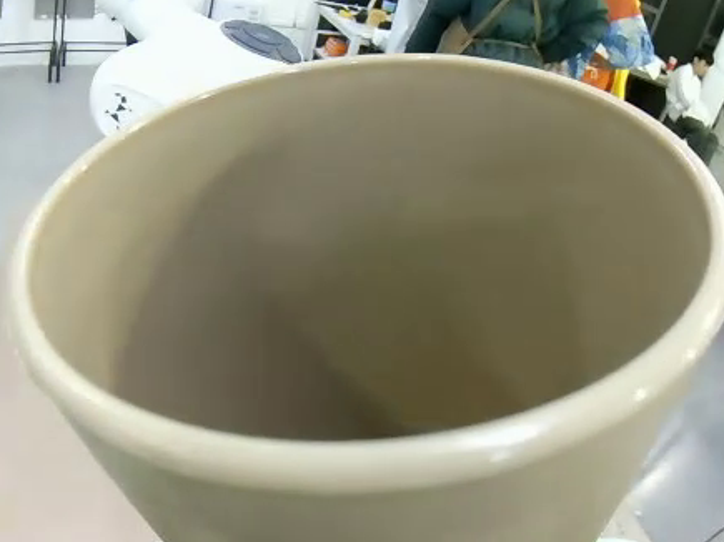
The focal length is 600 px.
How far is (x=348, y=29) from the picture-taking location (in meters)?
2.930

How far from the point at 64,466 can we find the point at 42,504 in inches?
1.99

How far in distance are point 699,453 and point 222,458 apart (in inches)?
98.83

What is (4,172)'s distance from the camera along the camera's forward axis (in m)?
2.382

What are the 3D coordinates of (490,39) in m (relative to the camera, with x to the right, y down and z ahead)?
(0.403, -0.751, 1.820)

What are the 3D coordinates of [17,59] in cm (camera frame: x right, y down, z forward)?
(-223.8, -140.4, 332.5)

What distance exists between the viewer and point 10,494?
1.614ft

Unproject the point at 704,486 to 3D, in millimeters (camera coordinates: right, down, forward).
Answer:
(1280, 792, 1903)

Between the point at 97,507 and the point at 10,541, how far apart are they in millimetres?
95

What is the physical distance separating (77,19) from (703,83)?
542.8cm

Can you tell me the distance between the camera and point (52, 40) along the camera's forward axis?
3.314 meters

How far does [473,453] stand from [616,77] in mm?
2937

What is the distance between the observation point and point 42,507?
0.493m

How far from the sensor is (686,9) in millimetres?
4799

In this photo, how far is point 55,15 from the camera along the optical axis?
128.08 inches

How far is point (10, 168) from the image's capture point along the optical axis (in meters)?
2.425

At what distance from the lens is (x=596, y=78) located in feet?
8.307
